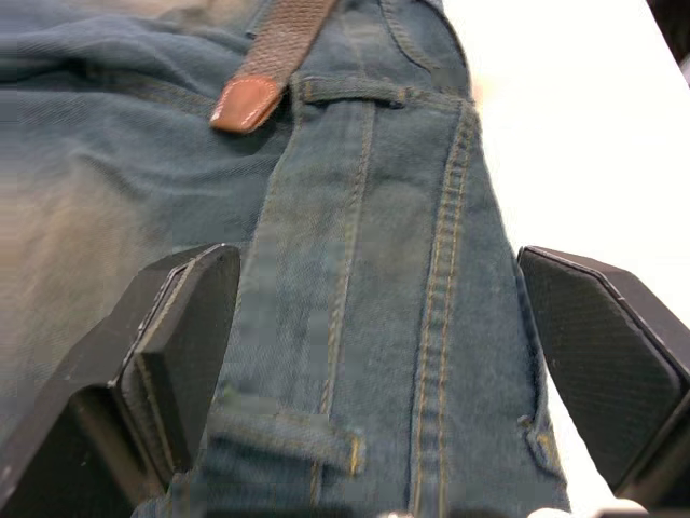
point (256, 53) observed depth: 24 centimetres
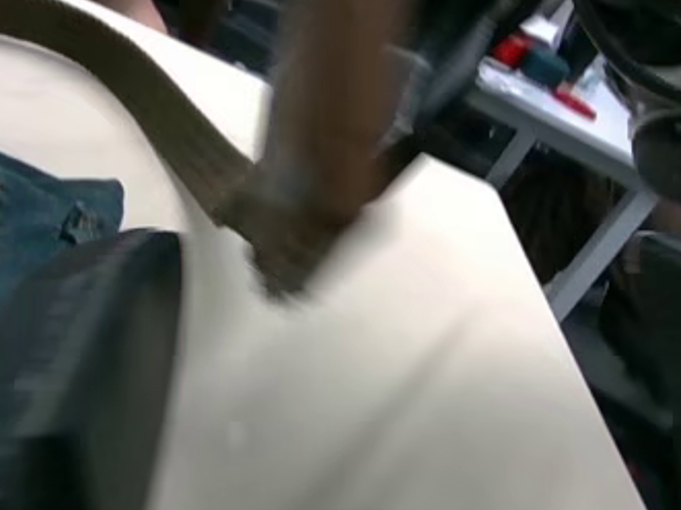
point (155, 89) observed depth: 46 centimetres
